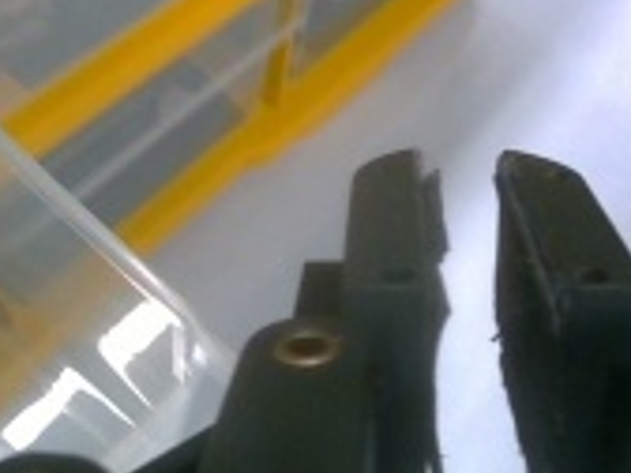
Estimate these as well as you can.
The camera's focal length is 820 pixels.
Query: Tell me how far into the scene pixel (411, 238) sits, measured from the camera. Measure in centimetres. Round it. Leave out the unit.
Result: 8
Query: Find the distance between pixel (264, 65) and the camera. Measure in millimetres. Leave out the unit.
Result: 292
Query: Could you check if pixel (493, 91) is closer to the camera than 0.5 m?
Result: Yes.
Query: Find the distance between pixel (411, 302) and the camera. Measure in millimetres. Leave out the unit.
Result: 77
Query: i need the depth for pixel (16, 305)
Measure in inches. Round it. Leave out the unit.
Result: 10
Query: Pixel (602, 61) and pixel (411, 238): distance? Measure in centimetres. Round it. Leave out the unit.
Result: 33
